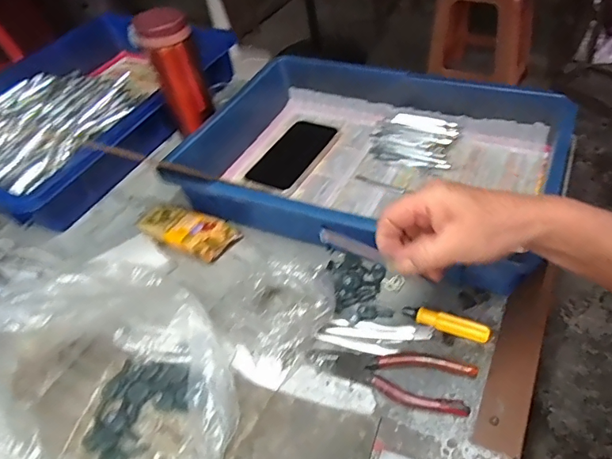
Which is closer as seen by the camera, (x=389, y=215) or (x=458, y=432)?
(x=389, y=215)

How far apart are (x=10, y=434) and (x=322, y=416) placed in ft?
0.729

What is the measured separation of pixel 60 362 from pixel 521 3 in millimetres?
1601

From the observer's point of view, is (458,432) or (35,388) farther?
(35,388)

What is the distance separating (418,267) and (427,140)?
33.9 cm

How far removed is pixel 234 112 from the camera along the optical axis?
0.660 m

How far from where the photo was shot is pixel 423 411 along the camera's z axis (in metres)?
0.376

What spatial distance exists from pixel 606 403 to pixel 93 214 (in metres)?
1.035

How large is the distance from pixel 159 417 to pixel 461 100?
0.505 m

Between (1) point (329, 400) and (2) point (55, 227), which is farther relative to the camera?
(2) point (55, 227)

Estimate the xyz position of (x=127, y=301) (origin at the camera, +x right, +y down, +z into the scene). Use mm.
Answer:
(-146, 60, 408)

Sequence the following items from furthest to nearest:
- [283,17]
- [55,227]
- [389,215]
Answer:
[283,17]
[55,227]
[389,215]

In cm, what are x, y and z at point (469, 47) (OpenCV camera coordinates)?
(66.7, -74.4, 179.2)

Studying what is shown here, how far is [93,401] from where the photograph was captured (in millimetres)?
442

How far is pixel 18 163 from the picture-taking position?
0.601 meters

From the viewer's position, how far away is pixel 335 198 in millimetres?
570

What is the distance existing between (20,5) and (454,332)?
232.3 cm

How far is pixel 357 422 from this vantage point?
38.0 centimetres

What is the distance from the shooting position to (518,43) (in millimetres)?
1502

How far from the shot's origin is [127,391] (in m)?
0.438

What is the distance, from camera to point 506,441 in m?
0.341

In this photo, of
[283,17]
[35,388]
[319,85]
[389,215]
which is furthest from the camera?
[283,17]

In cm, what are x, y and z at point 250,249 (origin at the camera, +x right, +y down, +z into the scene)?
(-6.1, 2.4, 54.7)
